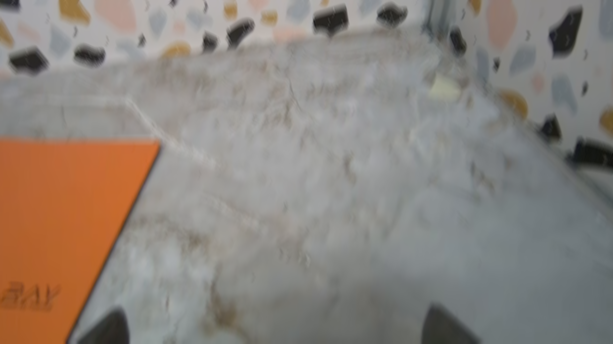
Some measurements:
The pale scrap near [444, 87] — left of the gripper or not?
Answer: no
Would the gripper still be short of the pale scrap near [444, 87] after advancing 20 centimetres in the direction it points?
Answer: yes
